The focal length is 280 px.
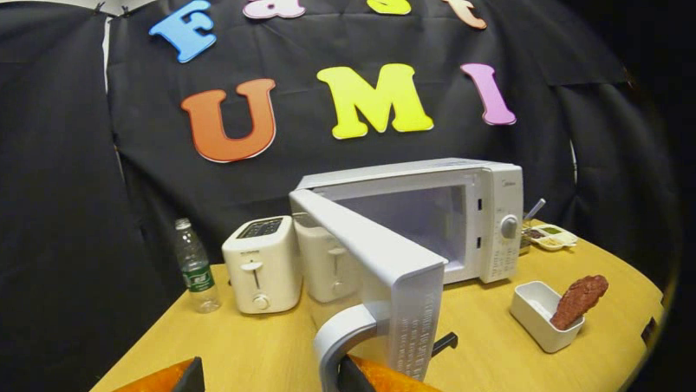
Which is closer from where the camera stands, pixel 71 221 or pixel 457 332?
pixel 457 332

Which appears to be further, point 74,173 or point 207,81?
point 207,81

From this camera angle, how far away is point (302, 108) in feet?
2.728

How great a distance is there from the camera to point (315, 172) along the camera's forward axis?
0.848 metres

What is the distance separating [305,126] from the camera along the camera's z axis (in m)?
0.836

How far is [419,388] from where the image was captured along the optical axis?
91 millimetres

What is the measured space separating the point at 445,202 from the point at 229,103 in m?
0.698

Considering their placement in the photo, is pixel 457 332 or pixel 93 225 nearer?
pixel 457 332

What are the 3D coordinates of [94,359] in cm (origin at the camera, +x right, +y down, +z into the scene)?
(-72.1, 53.1, 41.1)

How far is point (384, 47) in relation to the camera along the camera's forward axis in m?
0.870

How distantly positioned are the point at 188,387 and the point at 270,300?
384mm

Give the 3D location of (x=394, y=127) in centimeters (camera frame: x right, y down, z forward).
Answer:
(16.2, -25.5, 88.8)

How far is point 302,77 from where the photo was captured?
2.711ft

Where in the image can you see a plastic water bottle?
(196, 266)

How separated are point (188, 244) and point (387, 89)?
0.802 m

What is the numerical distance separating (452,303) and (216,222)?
70.1cm

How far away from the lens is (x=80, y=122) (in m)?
0.527

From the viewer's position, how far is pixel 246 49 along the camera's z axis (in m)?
0.782

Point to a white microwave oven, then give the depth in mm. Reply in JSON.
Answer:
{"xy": [462, 214], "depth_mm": 474}
